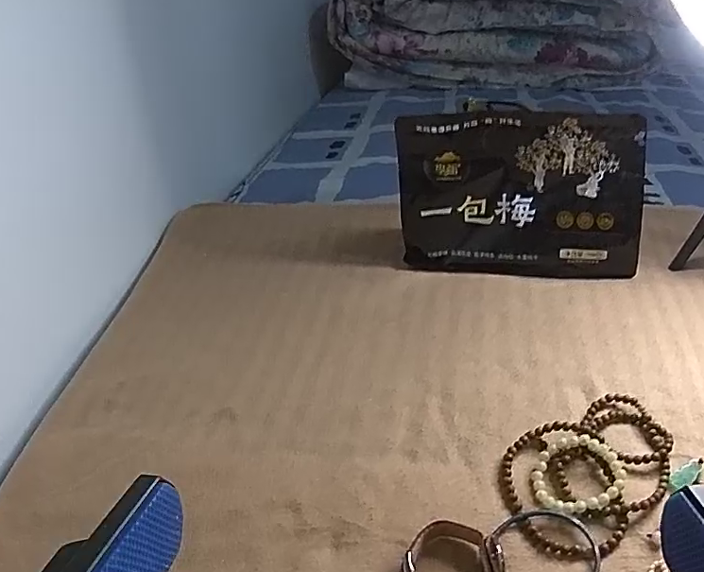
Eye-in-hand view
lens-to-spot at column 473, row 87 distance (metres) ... 1.176
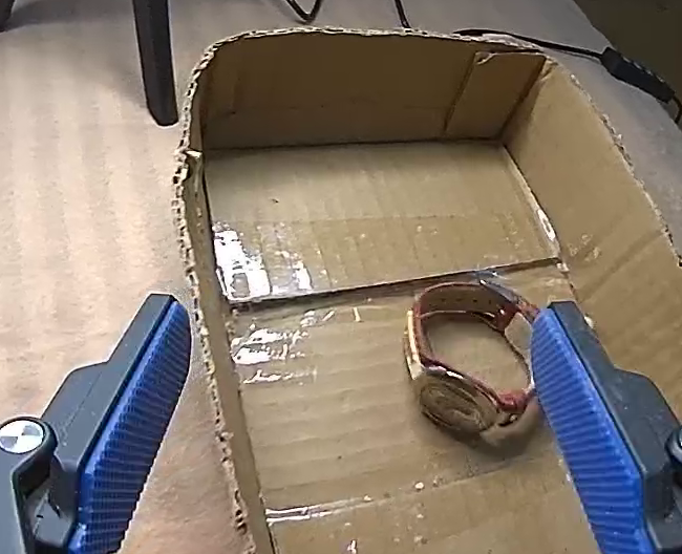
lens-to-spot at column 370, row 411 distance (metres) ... 0.237
